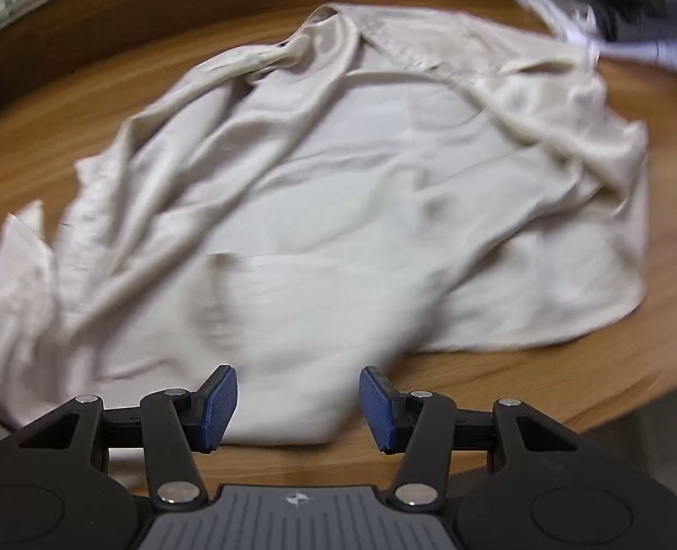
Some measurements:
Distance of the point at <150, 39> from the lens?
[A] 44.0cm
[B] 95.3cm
A
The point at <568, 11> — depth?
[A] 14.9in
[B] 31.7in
A
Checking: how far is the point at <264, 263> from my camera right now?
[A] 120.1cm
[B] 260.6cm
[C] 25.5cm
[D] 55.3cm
C
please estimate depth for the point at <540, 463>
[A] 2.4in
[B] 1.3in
A
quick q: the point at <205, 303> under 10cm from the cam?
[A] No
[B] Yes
A
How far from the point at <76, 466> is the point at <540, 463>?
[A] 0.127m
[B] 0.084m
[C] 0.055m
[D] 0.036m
B
